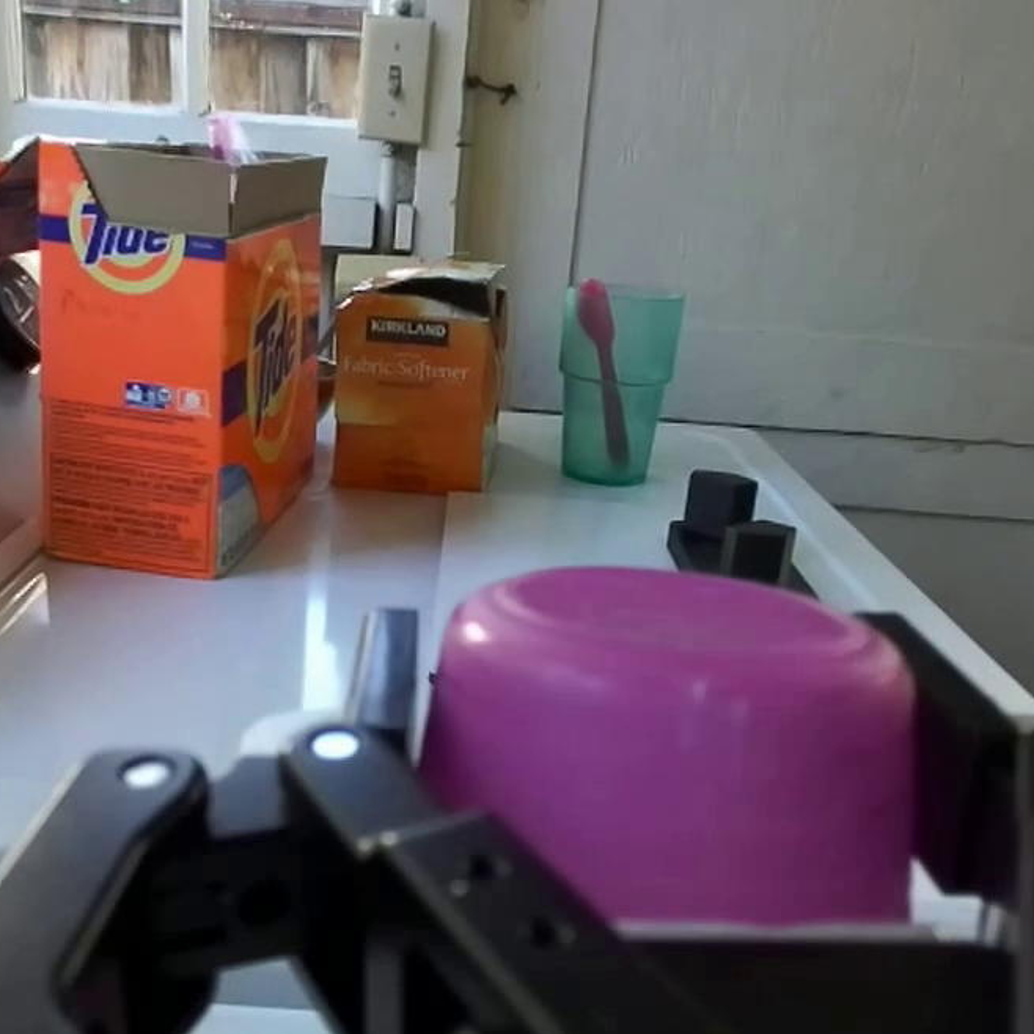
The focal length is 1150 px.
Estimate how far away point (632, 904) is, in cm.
12.0
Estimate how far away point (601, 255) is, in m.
1.224
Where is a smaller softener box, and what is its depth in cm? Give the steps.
Position in the image: (414, 407)
Edges: (420, 266), (420, 492)
Size in the image = 492 - 266 = 226 px
Real size ~ 15.4 cm
Depth = focal length * real size / size in the image = 1150 * 15.4 / 226 = 78.4 cm
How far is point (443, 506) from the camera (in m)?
0.778
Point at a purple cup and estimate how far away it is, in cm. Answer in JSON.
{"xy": [663, 794], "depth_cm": 11.9}
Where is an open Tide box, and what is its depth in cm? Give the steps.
Position in the image: (131, 429)
Edges: (86, 561), (98, 145)
Size in the image = sqrt((98 - 86)**2 + (561 - 145)**2) = 416 px
Real size ~ 21.6 cm
Depth = focal length * real size / size in the image = 1150 * 21.6 / 416 = 59.7 cm
